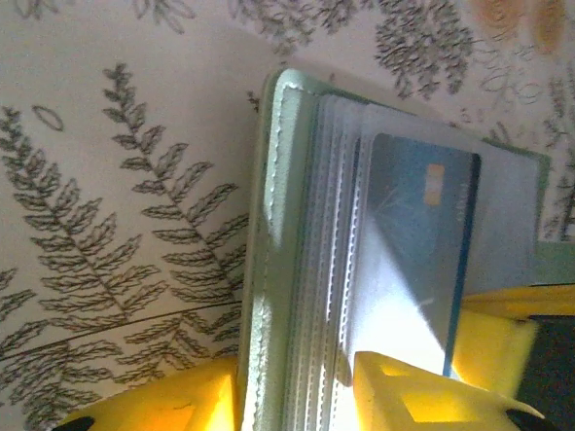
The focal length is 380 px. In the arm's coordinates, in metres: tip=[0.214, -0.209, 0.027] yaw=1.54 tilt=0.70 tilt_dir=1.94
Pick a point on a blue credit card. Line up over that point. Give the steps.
Blue credit card: pixel (415, 253)
Going straight down, the gripper lands at: (299, 372)
Error right in the image ≈ 0.040 m
Error up in the image ≈ 0.024 m
Image right, in the arm's axes = (cos(yaw), sin(yaw)) = (cos(1.54), sin(1.54)) = (0.031, 1.000)
Image up, in the arm's axes = (-sin(yaw), cos(yaw)) = (-1.000, 0.031)
Move = error right × image right + error up × image up = 0.040 × (0.031, 1.000) + 0.024 × (-1.000, 0.031) = (-0.023, 0.041) m
Target = tip + move = (0.214, -0.209) + (-0.023, 0.041) = (0.191, -0.168) m
Distance to move = √((-0.023)² + 0.041²) = 0.047 m
Lined up to begin with (within 0.02 m)? 0.047 ≥ 0.02, so no
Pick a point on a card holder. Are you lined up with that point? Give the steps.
Card holder: pixel (274, 244)
Going straight down, the gripper lands at: (299, 372)
Error right in the image ≈ -0.006 m
Error up in the image ≈ 0.033 m
Image right, in the arm's axes = (cos(yaw), sin(yaw)) = (cos(1.54), sin(1.54)) = (0.031, 1.000)
Image up, in the arm's axes = (-sin(yaw), cos(yaw)) = (-1.000, 0.031)
Move = error right × image right + error up × image up = -0.006 × (0.031, 1.000) + 0.033 × (-1.000, 0.031) = (-0.033, -0.005) m
Target = tip + move = (0.214, -0.209) + (-0.033, -0.005) = (0.181, -0.214) m
Distance to move = √((-0.033)² + (-0.005)²) = 0.033 m
Lined up (within 0.02 m)? 0.033 ≥ 0.02, so no
